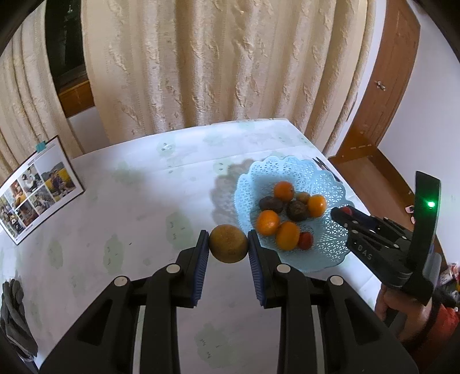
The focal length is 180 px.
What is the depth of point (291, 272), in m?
0.074
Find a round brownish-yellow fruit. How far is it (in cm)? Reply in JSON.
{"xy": [228, 243], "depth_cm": 11.0}
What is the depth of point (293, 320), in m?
0.048
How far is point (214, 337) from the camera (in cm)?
17.3
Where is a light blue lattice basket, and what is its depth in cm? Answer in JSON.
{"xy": [290, 170], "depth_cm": 32.4}
